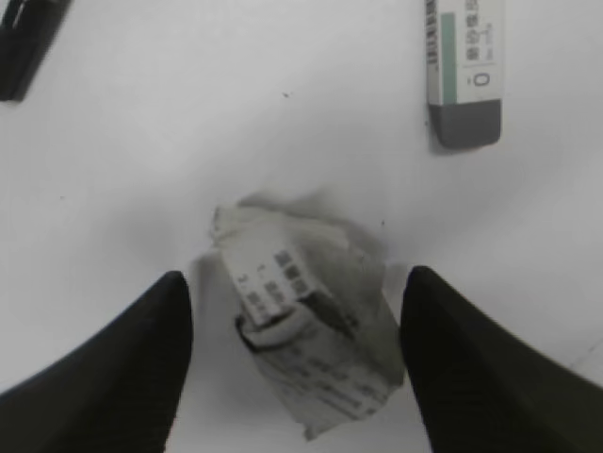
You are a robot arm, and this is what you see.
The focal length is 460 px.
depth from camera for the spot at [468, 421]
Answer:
around 0.082 meters
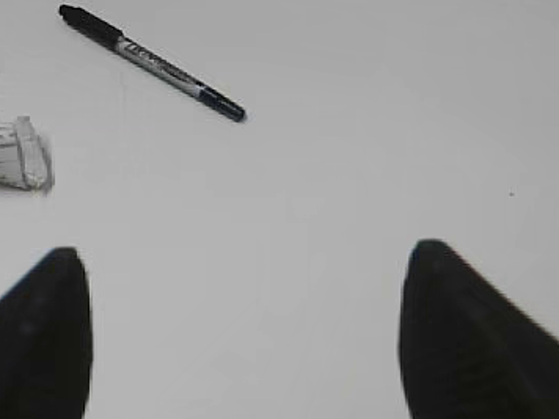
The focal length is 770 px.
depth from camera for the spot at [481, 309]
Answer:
around 0.098 meters
